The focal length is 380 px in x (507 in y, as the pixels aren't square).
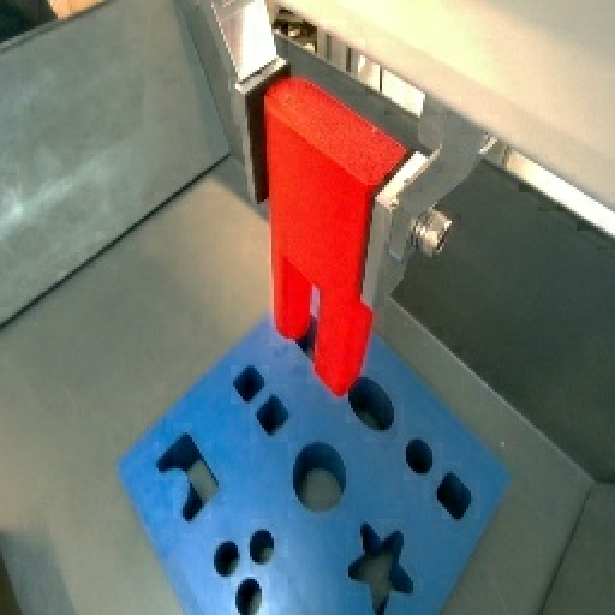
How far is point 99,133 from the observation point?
19.20 inches

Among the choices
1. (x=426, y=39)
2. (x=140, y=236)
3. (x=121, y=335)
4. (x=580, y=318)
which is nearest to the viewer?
(x=426, y=39)

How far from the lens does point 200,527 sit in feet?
0.920

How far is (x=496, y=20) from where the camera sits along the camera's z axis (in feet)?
0.207

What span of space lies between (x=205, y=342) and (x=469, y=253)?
0.924 ft

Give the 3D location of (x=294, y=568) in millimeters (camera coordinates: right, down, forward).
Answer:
(-5, 140, 266)

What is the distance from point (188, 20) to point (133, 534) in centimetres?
50.6

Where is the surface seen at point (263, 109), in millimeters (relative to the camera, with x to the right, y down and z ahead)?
(-13, -52, 130)

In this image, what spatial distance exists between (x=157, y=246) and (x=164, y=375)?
0.151 metres

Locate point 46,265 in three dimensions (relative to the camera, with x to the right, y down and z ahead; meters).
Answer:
(-0.311, -0.039, 0.455)

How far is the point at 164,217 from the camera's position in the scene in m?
0.512

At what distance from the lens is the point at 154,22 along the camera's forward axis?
523mm

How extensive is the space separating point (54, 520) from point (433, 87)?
400mm

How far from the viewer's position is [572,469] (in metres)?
0.340

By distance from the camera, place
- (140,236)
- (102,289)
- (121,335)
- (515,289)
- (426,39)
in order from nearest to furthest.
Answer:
(426,39) < (515,289) < (121,335) < (102,289) < (140,236)

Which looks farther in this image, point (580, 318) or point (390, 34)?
point (580, 318)

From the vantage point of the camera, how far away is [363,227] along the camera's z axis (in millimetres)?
115

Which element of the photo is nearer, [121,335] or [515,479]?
[515,479]

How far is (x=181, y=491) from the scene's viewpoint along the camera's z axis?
0.294 meters

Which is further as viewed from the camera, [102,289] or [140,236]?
[140,236]

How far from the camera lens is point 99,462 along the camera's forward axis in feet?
1.171

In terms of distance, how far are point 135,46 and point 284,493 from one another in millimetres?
488

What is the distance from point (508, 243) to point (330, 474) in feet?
0.722
